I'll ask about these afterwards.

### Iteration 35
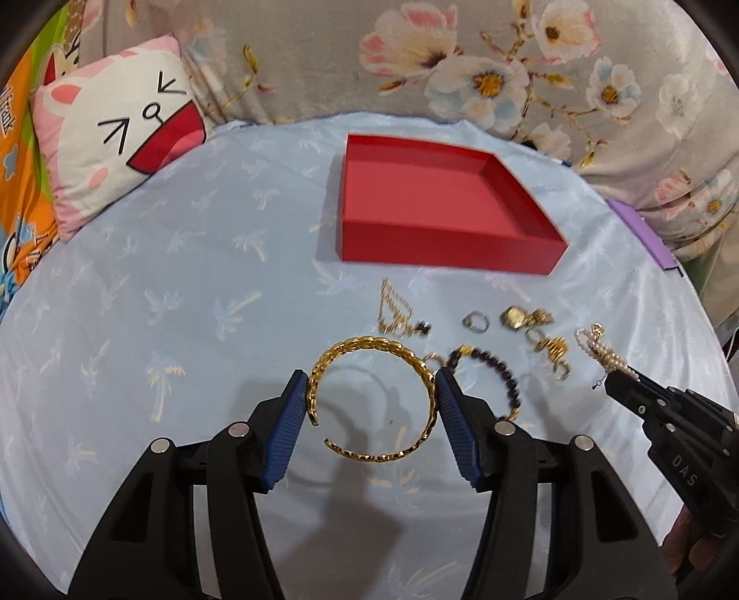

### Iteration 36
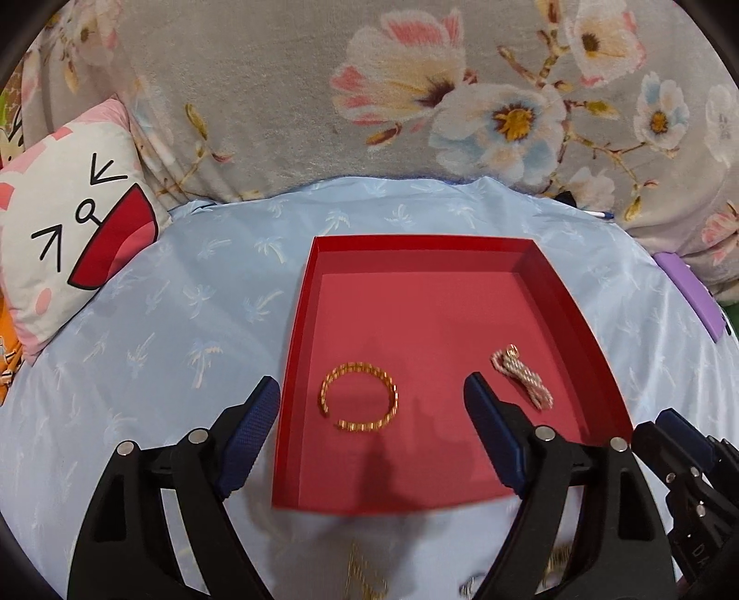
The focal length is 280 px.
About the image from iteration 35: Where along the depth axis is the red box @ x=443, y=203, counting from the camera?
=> 13.9in
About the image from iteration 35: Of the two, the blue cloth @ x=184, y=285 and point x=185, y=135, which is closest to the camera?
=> The blue cloth @ x=184, y=285
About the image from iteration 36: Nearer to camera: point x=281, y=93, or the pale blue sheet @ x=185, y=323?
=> The pale blue sheet @ x=185, y=323
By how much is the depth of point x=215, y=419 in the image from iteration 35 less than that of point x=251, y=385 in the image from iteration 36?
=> 2.1in
